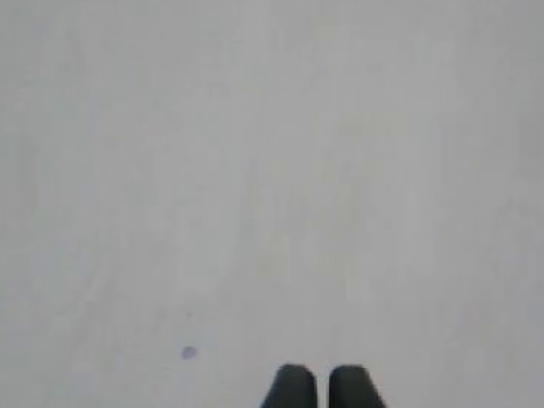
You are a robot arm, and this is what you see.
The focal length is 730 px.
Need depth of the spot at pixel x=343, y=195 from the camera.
0.251 m

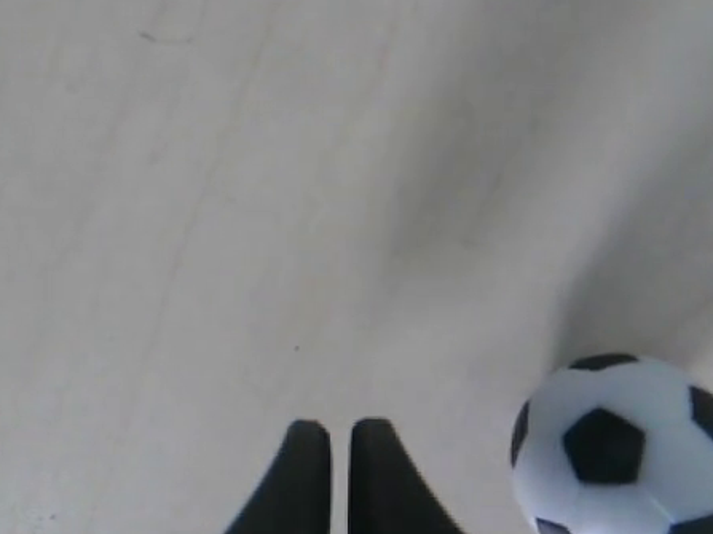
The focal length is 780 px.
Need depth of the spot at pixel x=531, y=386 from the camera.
0.139 m

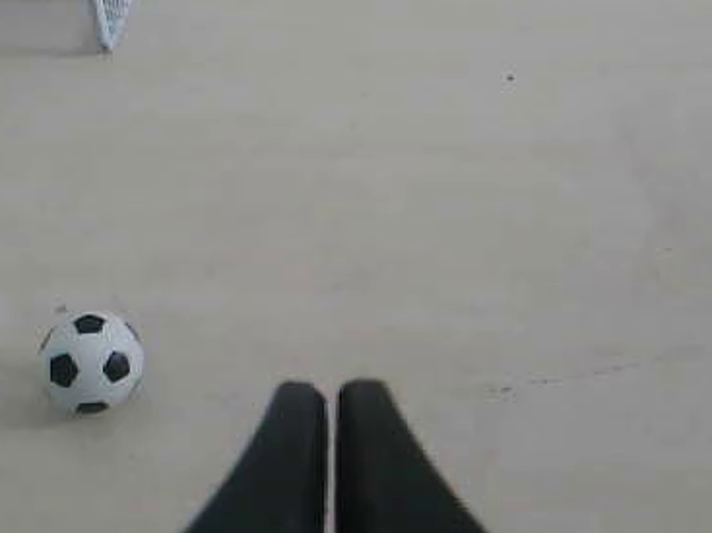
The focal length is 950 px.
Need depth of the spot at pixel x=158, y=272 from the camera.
0.406 m

